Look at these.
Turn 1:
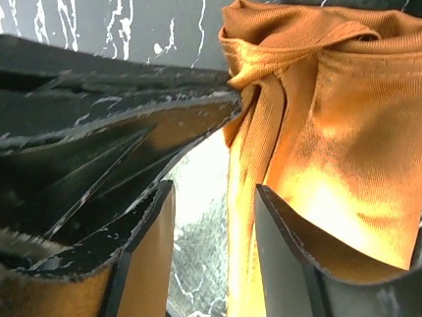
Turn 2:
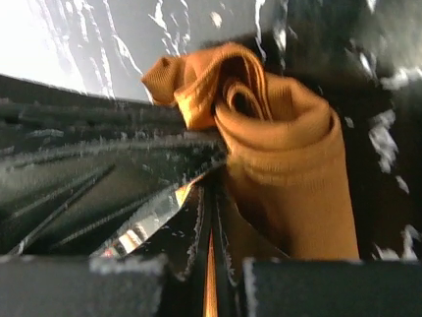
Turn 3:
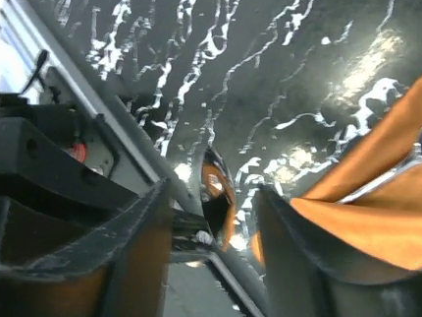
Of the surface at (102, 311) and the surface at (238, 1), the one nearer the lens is the surface at (102, 311).
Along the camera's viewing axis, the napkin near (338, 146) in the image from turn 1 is 5.5 inches out.
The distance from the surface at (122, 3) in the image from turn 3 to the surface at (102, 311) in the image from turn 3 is 17.1 inches.
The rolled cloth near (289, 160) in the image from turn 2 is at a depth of 3.5 inches.
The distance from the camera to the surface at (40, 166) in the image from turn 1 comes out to 4.5 inches.
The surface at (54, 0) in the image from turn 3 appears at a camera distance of 21.1 inches.
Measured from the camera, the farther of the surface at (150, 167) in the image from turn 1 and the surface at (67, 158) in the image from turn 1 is the surface at (150, 167) in the image from turn 1.
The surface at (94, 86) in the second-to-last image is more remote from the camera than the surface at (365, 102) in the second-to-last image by 7.0 inches.
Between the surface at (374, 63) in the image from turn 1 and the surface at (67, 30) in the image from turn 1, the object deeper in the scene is the surface at (67, 30) in the image from turn 1.
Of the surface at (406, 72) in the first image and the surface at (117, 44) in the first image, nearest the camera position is the surface at (406, 72) in the first image.
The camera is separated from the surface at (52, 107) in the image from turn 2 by 4.0 inches.
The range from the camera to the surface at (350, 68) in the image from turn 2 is 3.2 inches.
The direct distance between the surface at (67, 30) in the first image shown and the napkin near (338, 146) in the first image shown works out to 9.1 inches.
